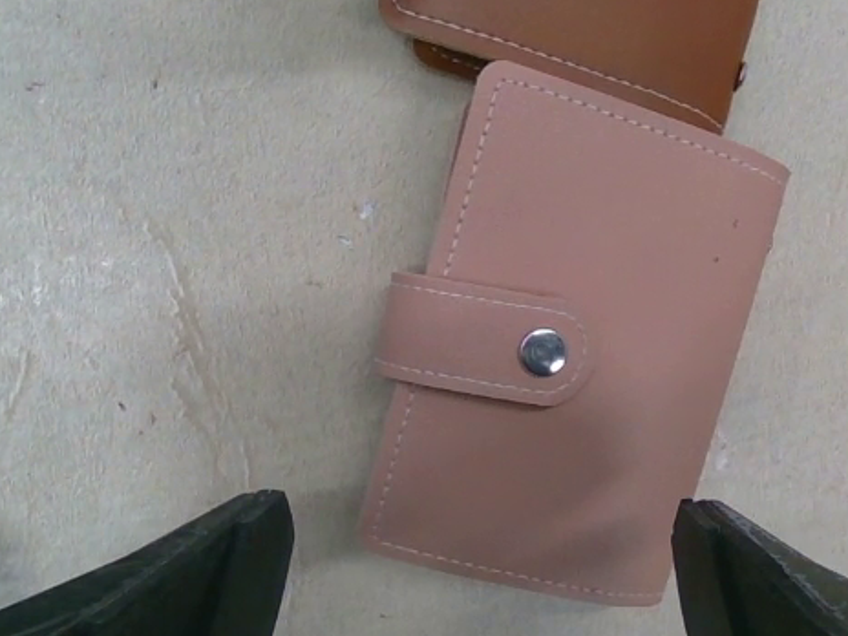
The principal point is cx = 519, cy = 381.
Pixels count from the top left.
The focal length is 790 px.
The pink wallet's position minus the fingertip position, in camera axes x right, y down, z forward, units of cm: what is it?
[1.7, -3.6, 1.3]
